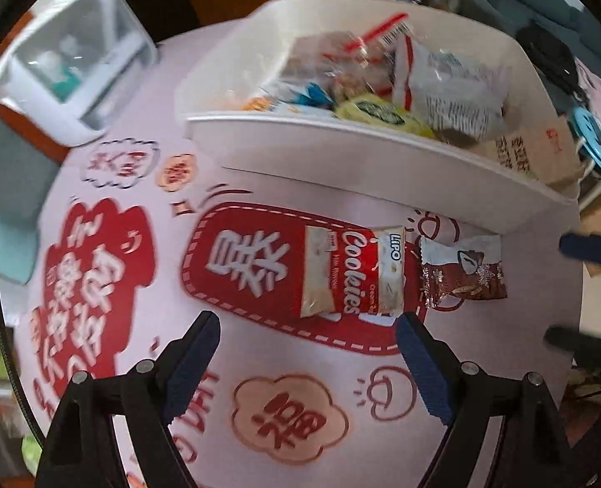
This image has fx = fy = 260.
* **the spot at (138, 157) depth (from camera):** 28.2 centimeters.
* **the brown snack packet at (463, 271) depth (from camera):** 15.5 centimeters.
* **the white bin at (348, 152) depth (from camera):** 14.9 centimeters.
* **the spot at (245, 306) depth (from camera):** 19.4 centimeters.
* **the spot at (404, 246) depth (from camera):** 17.8 centimeters.
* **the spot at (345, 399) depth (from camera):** 15.9 centimeters.
